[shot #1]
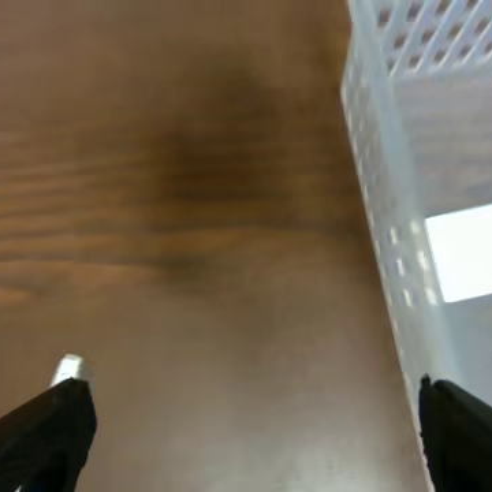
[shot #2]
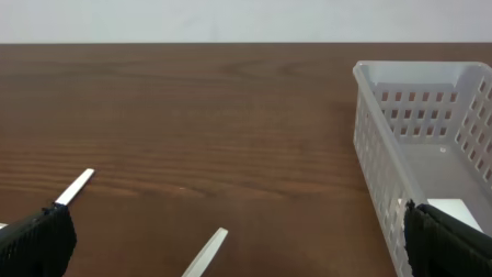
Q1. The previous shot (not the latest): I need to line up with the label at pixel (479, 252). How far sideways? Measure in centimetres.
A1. right 12.1 centimeters

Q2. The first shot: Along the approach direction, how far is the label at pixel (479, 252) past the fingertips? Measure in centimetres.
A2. about 14.0 centimeters

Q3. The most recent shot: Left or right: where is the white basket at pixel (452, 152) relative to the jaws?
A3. right

